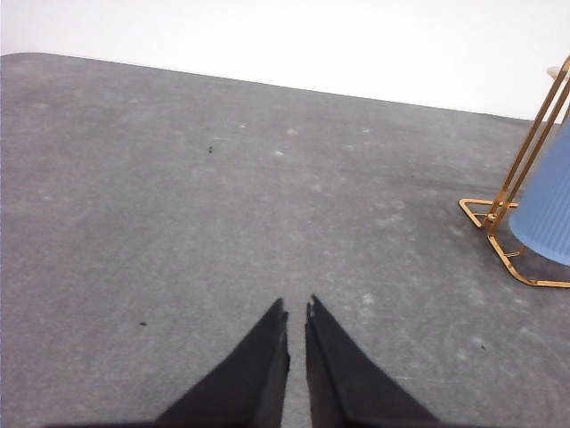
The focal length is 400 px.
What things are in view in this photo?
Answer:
There is a grey speckled surface, part of a blue rounded object, a thin orange-brown frame and two dark gripper fingers.
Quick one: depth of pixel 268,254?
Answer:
320 mm
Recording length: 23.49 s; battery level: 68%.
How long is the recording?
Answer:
The recording is 23.49 s long.
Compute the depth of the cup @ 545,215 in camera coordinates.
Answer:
303 mm
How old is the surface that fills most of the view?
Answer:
Can't tell from the photo.
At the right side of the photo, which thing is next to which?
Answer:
The blue object is next to the orange-brown frame.
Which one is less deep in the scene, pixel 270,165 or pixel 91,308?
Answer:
pixel 91,308
